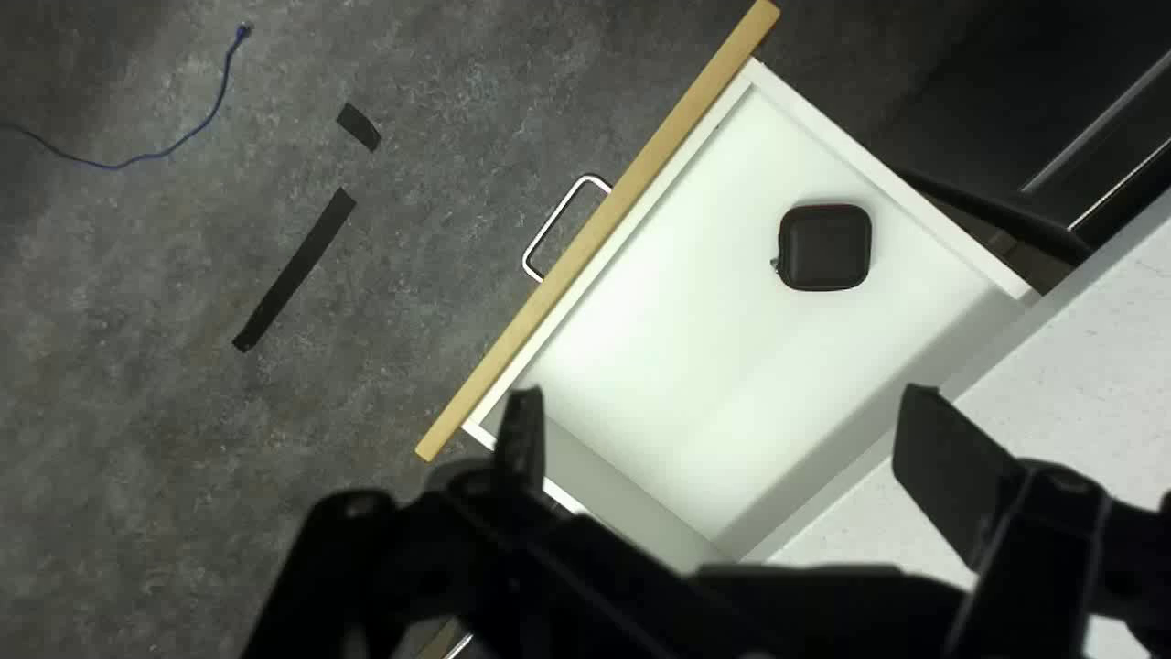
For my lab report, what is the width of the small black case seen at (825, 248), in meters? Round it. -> 0.07
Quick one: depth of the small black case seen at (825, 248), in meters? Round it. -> 0.56
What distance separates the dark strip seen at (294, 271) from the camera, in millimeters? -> 1494
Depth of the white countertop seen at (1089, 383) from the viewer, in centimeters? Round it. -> 45
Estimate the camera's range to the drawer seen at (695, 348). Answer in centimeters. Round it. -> 63
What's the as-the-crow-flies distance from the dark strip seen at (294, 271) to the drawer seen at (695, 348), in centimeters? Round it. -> 116
